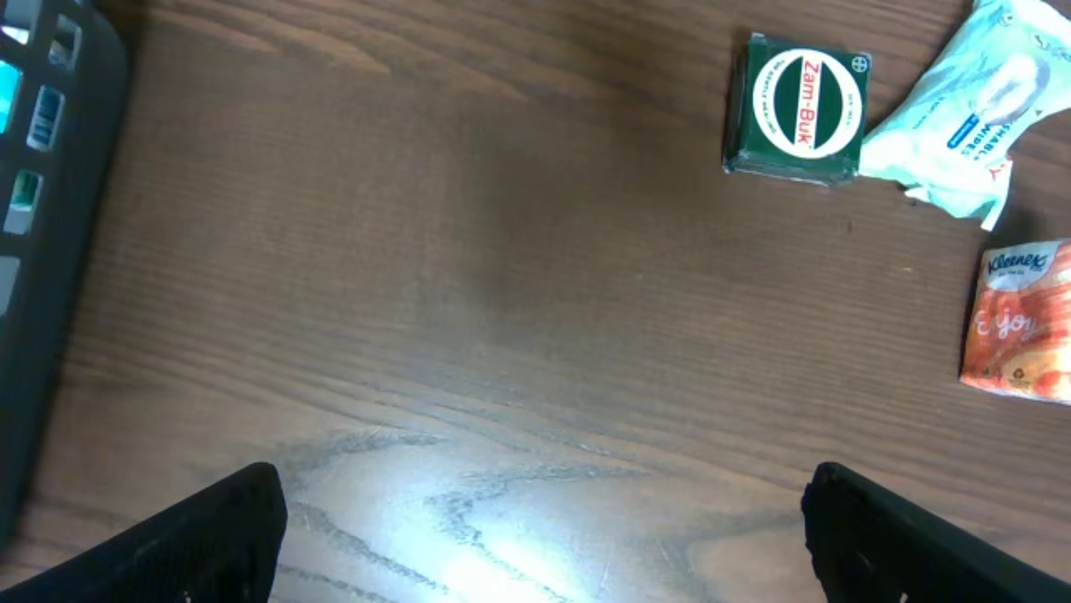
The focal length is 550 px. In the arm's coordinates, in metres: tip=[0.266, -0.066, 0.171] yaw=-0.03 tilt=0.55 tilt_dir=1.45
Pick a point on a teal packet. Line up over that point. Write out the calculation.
Teal packet: at (994, 84)
Where the gripper would land: (517, 401)
Offset right in the image ≈ 0.230 m
Offset up in the image ≈ 0.158 m
Image right, in the arm's axes = (cos(yaw), sin(yaw)) = (cos(-0.03), sin(-0.03)) = (1.000, -0.030)
Image up, in the arm's axes = (-sin(yaw), cos(yaw)) = (0.030, 1.000)
Move = offset right × image right + offset up × image up = 0.230 × (1.000, -0.030) + 0.158 × (0.030, 1.000) = (0.235, 0.151) m
New position = tip + move = (0.266, -0.066) + (0.235, 0.151) = (0.501, 0.085) m
Length of the move = √(0.235² + 0.151²) = 0.279 m
Already lined up (within 0.02 m)? 0.279 ≥ 0.02, so no
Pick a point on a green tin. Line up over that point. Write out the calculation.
Green tin: at (797, 106)
Where the gripper would land: (517, 401)
Offset right in the image ≈ 0.135 m
Offset up in the image ≈ 0.147 m
Image right, in the arm's axes = (cos(yaw), sin(yaw)) = (cos(-0.03), sin(-0.03)) = (1.000, -0.030)
Image up, in the arm's axes = (-sin(yaw), cos(yaw)) = (0.030, 1.000)
Move = offset right × image right + offset up × image up = 0.135 × (1.000, -0.030) + 0.147 × (0.030, 1.000) = (0.139, 0.143) m
New position = tip + move = (0.266, -0.066) + (0.139, 0.143) = (0.405, 0.077) m
Length of the move = √(0.139² + 0.143²) = 0.199 m
Already lined up (within 0.02 m)? 0.199 ≥ 0.02, so no
